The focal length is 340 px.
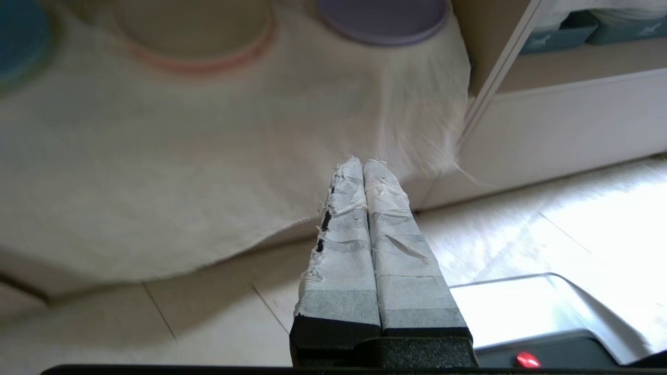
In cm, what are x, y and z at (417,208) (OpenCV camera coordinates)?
(20.5, 3.8, 83.8)

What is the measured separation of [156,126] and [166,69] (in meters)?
0.073

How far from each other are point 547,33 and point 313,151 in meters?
0.480

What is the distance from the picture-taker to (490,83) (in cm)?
52.1

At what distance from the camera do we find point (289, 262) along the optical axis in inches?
30.95

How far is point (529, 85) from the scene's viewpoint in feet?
1.877

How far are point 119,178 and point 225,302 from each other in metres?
0.421

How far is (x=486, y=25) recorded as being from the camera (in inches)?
19.32

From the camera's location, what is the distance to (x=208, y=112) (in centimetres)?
41.7

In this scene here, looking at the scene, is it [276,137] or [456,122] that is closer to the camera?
[276,137]

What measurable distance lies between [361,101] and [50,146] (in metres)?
0.376

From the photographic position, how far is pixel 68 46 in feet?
1.367

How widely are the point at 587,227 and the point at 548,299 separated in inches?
19.81

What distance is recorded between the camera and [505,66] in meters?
0.502

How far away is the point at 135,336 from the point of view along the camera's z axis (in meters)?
0.678

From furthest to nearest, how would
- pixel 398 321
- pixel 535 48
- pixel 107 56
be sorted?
pixel 535 48, pixel 107 56, pixel 398 321

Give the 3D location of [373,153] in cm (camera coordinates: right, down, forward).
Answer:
(5.8, -5.8, 50.9)

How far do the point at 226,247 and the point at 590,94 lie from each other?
27.56 inches

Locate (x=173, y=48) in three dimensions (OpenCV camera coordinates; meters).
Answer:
(-0.207, -0.186, 0.434)

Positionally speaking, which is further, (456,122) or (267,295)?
(267,295)

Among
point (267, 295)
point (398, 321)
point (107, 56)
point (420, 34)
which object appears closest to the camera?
point (398, 321)

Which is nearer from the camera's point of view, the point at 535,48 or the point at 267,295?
the point at 535,48

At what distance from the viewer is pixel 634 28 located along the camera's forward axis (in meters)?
0.651
